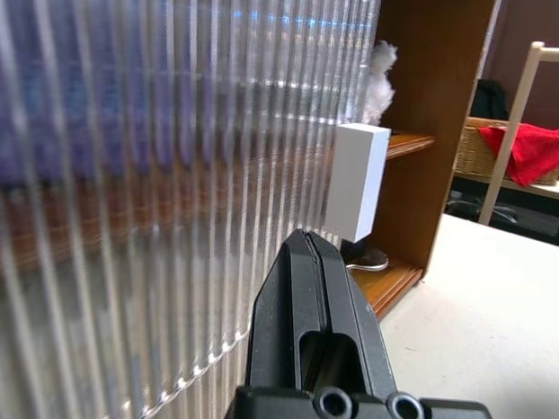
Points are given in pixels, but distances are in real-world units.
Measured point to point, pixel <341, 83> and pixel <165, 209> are 111 millimeters apart.
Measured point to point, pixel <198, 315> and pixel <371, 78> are 226 millimeters apart.
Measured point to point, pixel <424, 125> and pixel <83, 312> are 348 millimeters apart.
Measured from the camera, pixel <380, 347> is 67 millimeters away.
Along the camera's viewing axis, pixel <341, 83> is 177 millimeters out.
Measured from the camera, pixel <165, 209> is 118 millimeters away.
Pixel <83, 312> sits 105 millimeters from the camera.
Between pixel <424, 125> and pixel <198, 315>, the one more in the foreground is pixel <198, 315>.
